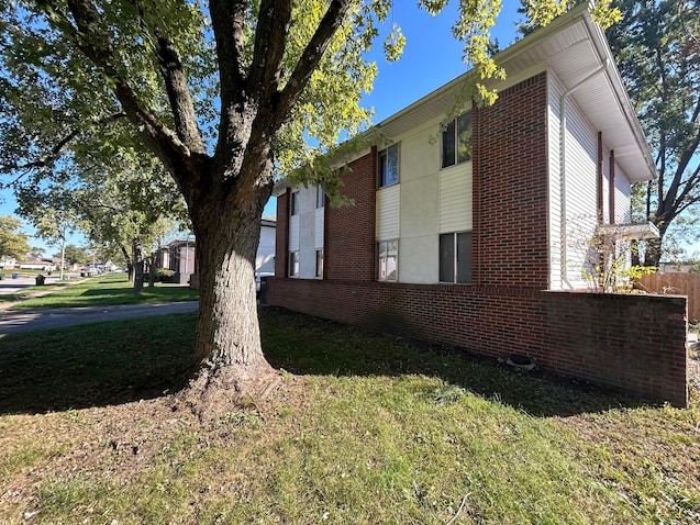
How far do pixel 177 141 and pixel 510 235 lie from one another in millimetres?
6077

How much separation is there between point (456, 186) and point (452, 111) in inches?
79.9

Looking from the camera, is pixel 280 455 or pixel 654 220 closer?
pixel 280 455

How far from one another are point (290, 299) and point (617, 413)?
1127cm

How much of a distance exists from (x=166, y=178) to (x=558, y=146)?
929cm

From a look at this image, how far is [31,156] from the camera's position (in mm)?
6463

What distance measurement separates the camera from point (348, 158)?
28.9 ft

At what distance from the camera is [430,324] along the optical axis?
7.54 m

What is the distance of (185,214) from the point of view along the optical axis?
7646mm

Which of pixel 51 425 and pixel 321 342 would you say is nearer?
pixel 51 425

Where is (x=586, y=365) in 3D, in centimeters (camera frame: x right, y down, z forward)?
(396, 172, 509)

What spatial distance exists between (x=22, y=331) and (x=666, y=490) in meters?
14.2

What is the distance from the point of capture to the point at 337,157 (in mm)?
10249

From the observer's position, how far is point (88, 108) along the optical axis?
460 centimetres

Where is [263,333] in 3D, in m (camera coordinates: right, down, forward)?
(-2.42, 1.97, 8.40)

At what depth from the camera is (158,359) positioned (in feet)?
19.5

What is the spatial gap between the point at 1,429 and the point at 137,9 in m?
5.32

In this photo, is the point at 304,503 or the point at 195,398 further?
the point at 195,398

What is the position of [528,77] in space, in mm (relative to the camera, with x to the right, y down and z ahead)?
(3543, -3690, 6040)

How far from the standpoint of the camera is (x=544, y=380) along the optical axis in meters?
5.10

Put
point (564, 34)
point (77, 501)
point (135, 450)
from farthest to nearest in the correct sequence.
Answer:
1. point (564, 34)
2. point (135, 450)
3. point (77, 501)

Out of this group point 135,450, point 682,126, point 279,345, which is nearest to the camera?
point 135,450

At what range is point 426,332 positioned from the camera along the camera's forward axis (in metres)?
7.59
